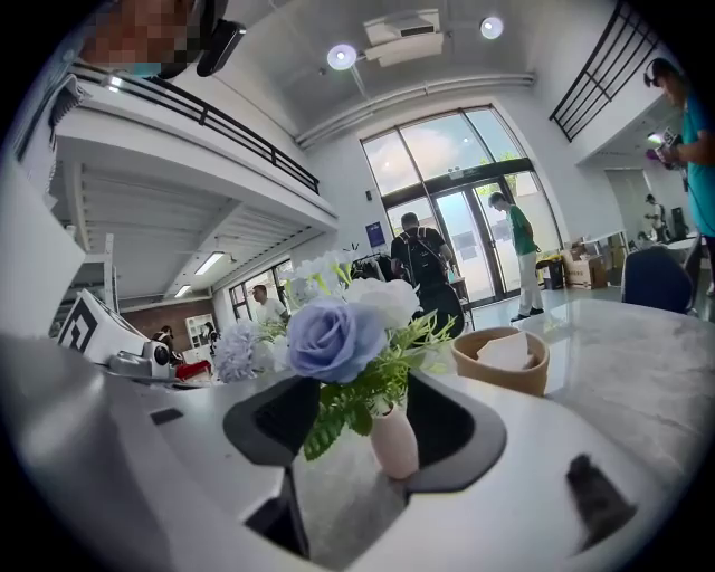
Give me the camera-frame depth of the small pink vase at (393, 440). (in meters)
0.152 meters or so.

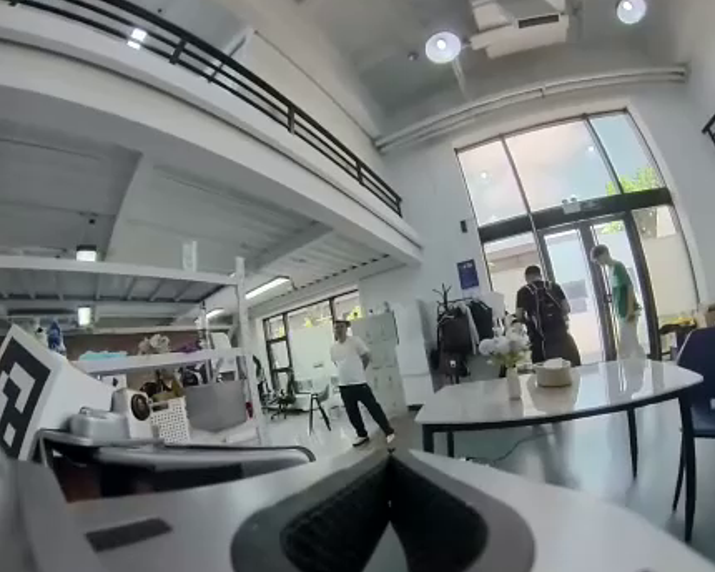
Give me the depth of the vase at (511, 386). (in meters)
0.868 meters or so.

